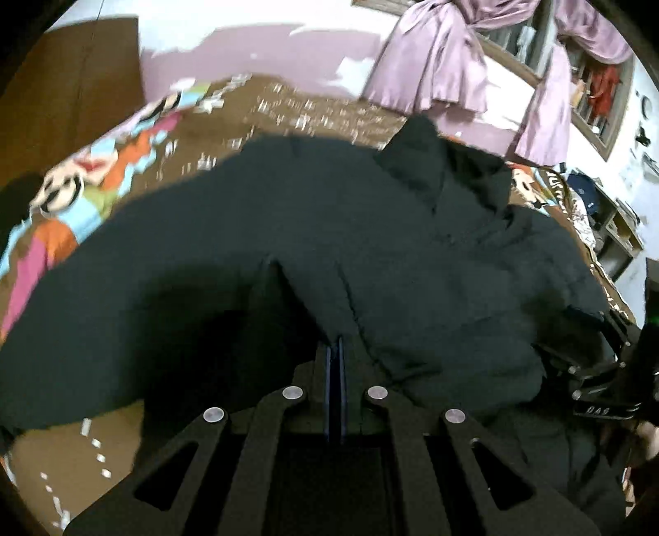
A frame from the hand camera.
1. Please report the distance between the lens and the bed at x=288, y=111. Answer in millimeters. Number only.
509
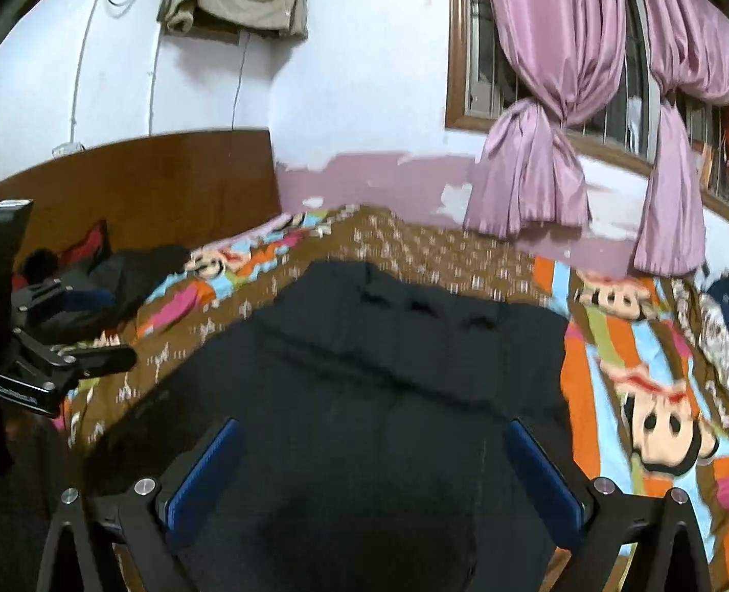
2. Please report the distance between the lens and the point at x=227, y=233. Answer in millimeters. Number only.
1292
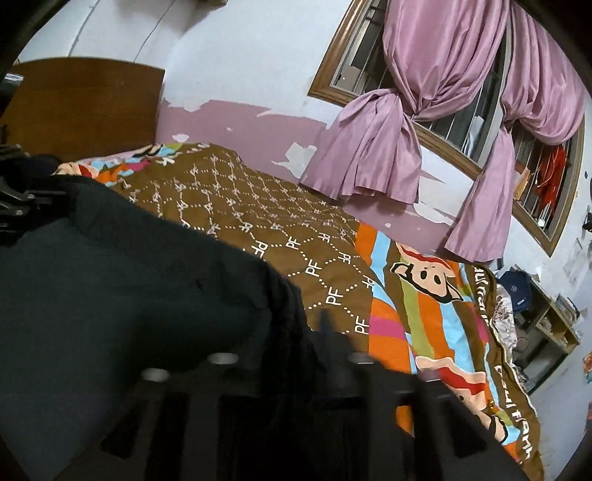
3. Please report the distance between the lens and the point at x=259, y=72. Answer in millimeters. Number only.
829
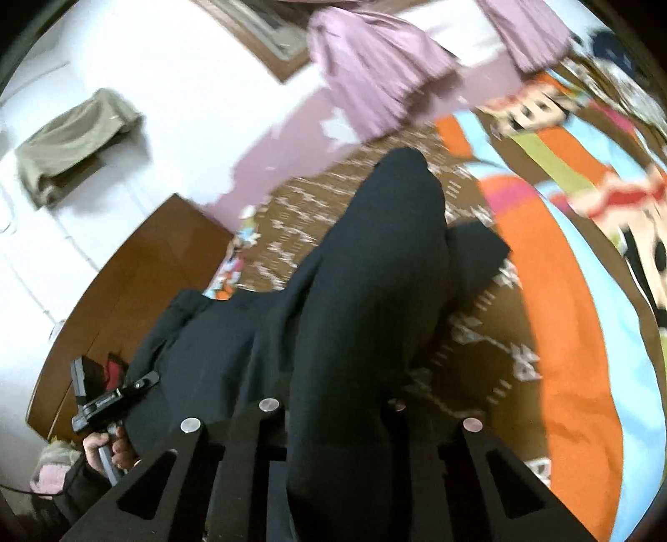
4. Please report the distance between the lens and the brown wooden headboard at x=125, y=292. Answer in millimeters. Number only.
886
